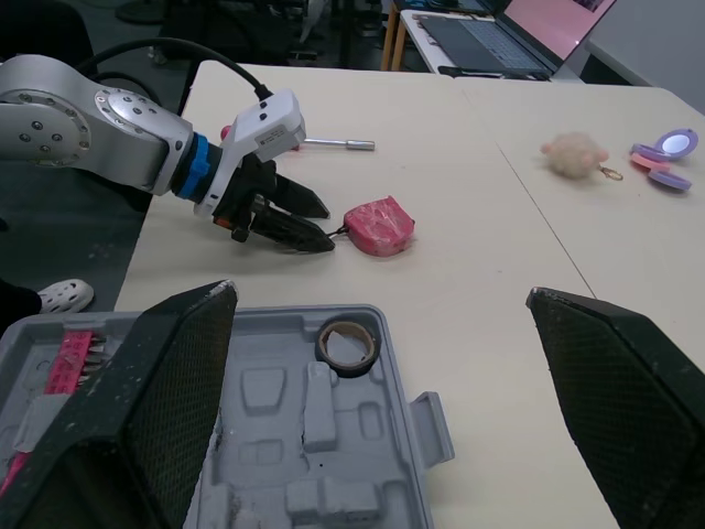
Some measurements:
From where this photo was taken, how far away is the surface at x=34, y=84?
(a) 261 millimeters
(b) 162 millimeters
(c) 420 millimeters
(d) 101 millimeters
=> a
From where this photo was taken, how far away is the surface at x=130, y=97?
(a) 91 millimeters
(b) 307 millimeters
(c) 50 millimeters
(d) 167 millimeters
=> b
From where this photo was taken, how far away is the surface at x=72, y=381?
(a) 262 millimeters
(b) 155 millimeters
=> a
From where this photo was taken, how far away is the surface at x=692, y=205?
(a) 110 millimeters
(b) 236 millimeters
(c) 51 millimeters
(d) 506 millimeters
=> d
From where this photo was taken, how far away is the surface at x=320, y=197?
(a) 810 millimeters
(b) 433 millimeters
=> b
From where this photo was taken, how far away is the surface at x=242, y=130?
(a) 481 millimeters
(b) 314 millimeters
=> b
